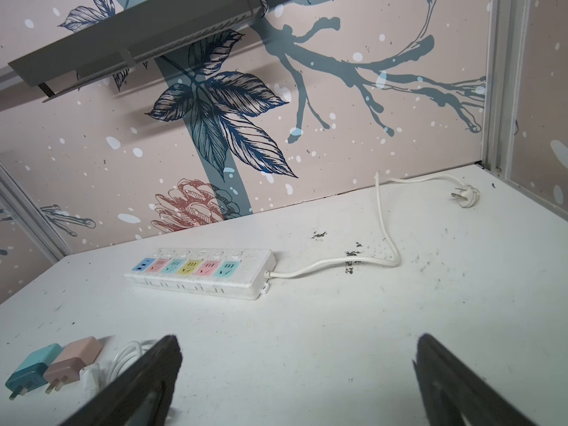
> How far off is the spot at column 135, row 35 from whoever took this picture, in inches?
14.1 in
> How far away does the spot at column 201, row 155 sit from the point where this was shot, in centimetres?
60.9 cm
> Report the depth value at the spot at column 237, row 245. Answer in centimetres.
49.7 cm
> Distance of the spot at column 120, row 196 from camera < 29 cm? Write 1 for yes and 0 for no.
0
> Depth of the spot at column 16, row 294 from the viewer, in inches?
24.8 in
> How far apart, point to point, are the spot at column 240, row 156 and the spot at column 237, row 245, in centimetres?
21.7 cm
